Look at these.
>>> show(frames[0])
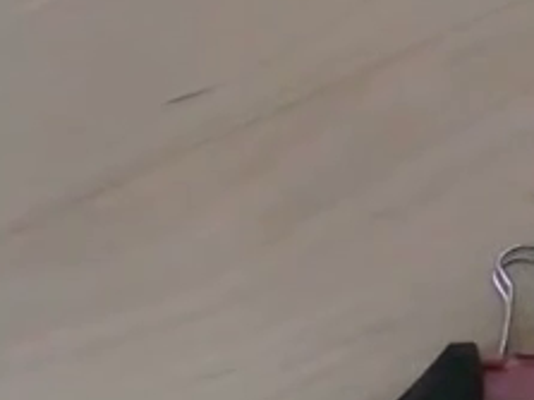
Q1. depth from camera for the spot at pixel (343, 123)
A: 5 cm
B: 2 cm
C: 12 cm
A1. C

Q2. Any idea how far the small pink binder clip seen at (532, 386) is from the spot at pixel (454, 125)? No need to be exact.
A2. 4 cm

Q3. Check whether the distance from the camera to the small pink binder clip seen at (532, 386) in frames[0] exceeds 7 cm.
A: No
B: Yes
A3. B

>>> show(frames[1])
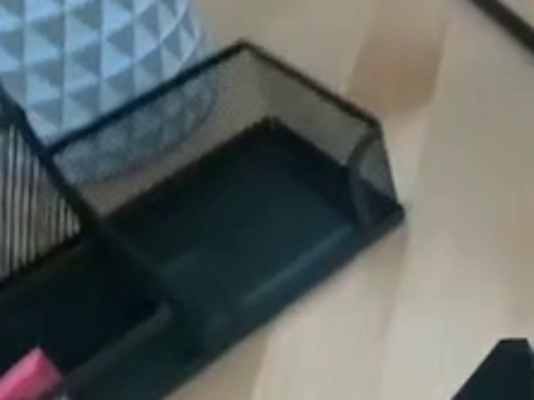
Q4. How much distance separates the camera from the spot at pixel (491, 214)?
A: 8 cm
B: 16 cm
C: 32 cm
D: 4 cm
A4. C

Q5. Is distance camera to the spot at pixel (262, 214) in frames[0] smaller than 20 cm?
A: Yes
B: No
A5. A

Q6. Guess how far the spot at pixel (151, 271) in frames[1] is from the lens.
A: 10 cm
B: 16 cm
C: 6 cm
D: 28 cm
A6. D

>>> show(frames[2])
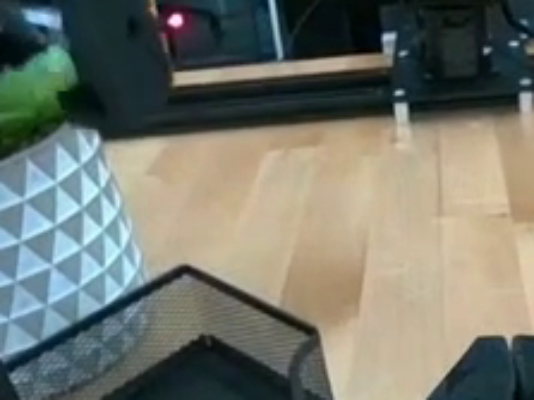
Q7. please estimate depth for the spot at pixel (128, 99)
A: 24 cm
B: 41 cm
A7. A

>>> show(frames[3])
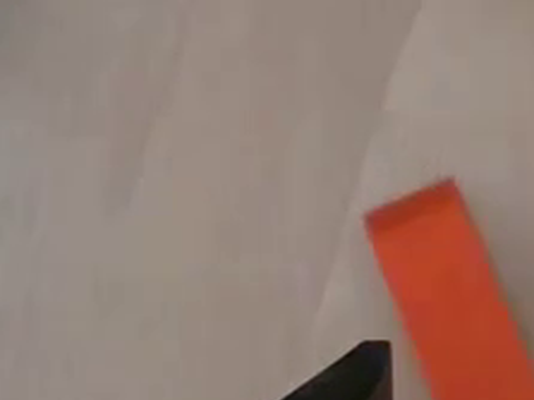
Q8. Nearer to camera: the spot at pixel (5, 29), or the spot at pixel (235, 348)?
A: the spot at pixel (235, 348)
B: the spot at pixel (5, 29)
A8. A

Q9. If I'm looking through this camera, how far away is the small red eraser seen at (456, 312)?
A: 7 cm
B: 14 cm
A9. B

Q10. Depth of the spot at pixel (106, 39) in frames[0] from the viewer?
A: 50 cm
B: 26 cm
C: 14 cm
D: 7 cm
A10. C

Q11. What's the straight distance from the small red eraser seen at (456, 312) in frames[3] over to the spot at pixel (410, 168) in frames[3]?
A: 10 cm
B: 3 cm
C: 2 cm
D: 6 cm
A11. B

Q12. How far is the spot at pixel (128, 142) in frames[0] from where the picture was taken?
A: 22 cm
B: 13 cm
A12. B

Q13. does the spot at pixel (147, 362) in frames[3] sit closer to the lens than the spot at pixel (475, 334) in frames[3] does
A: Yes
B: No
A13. B

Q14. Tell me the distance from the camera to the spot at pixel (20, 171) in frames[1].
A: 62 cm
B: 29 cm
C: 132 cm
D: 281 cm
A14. B

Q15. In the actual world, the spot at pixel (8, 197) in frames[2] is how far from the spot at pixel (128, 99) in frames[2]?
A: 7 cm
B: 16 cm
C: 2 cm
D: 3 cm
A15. B

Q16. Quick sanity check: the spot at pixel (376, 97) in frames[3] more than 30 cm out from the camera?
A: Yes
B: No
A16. B

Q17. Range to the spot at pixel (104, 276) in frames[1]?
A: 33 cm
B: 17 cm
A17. A

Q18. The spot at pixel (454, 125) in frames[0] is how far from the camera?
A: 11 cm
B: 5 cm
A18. A

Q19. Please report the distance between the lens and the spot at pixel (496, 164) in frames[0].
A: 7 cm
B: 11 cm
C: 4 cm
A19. B

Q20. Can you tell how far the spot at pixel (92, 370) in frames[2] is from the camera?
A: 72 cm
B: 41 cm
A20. B

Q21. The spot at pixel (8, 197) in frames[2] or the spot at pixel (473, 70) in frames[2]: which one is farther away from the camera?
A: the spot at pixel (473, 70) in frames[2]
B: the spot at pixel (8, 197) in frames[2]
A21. A

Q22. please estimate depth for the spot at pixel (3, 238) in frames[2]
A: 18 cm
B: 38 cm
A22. B

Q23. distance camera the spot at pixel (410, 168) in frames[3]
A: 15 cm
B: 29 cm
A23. A

